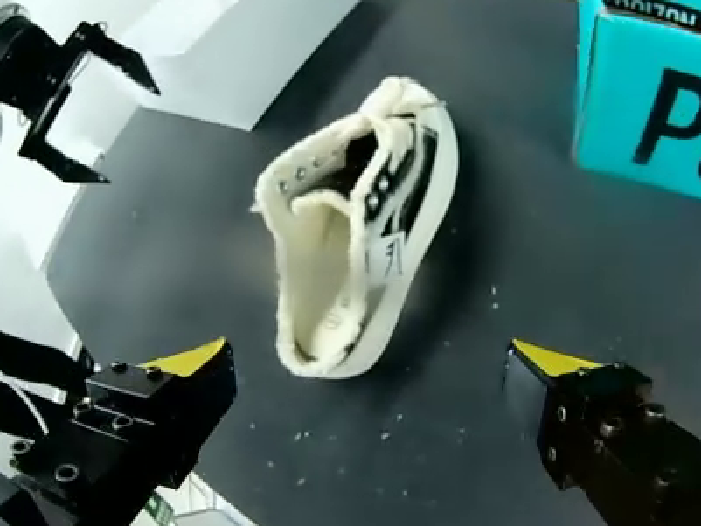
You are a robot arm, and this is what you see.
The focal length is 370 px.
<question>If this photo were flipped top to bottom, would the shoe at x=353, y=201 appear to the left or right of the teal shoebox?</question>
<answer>Left</answer>
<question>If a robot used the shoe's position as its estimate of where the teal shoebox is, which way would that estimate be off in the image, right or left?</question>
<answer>Left</answer>
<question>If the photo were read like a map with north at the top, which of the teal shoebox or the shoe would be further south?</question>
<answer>The shoe</answer>
